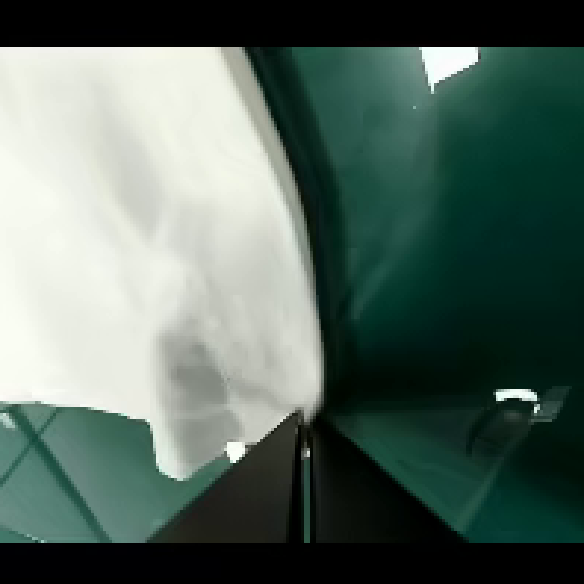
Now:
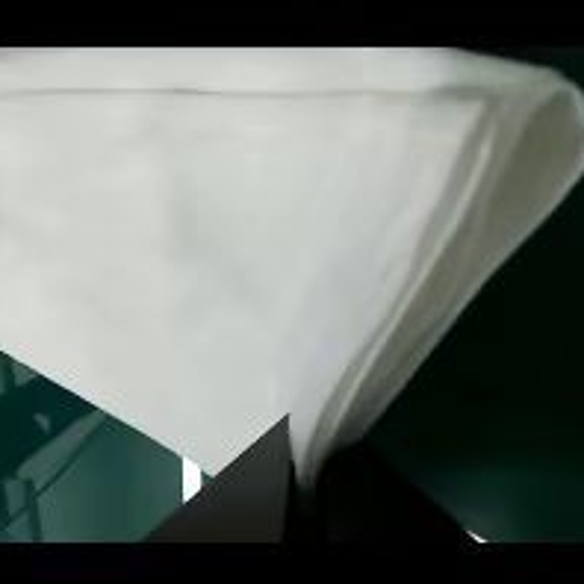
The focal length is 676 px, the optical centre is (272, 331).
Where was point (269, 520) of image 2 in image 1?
on the gripper
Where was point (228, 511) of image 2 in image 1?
on the gripper
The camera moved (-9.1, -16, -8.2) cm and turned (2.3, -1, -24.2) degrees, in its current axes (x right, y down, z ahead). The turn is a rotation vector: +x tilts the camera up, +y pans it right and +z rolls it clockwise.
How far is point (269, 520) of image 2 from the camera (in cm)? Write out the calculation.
In image 1: it moves with the camera, so can't triangulate
Depth ≈ 11.1 cm
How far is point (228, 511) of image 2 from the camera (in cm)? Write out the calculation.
In image 1: it moves with the camera, so can't triangulate
Depth ≈ 11.2 cm
